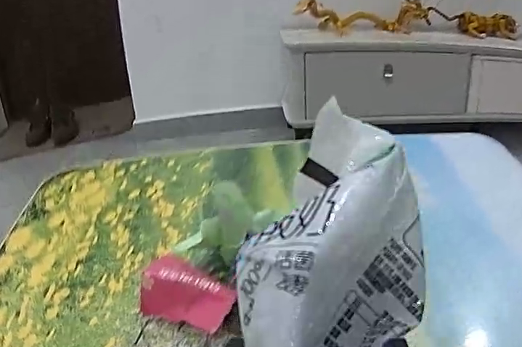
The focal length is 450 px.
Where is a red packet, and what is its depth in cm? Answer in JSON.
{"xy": [173, 290], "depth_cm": 28.8}
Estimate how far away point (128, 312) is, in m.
0.31
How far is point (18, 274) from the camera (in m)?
0.34
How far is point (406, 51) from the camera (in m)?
1.35
